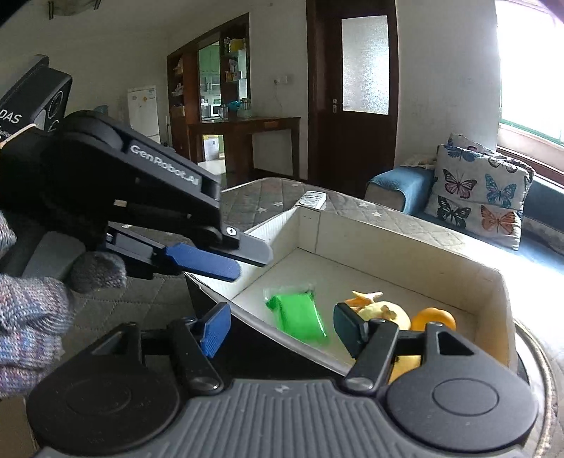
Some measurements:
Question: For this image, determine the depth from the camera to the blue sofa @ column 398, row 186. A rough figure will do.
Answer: 1.1 metres.

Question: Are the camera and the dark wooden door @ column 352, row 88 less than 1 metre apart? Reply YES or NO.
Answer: NO.

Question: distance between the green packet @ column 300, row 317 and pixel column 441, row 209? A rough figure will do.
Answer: 1.4 metres.

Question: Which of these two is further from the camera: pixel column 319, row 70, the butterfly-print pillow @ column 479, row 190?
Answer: Pixel column 319, row 70.

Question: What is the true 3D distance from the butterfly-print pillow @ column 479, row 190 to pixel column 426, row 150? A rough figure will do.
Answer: 0.6 metres.

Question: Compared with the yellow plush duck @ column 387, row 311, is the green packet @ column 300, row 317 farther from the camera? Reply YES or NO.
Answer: YES.

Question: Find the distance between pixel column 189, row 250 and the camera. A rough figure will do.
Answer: 0.2 metres.

